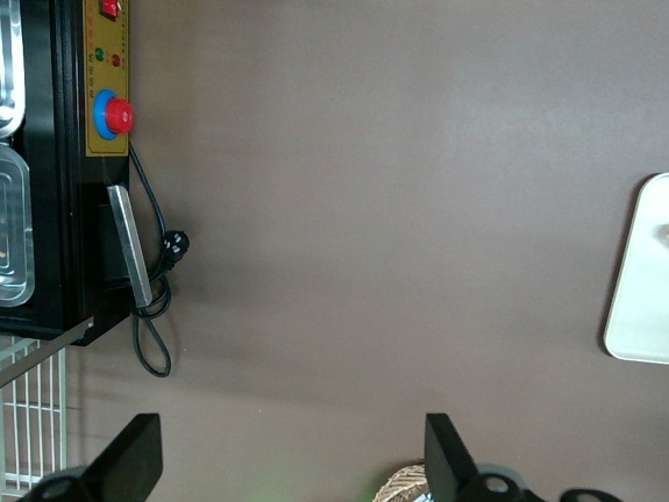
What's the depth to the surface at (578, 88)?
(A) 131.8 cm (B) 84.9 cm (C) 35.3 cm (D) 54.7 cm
D
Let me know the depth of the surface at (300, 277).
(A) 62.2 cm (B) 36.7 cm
A
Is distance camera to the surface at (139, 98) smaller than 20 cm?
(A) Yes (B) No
B
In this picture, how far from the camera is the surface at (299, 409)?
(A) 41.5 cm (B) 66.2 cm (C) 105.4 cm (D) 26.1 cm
B
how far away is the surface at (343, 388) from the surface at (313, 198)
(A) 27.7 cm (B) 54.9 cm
A
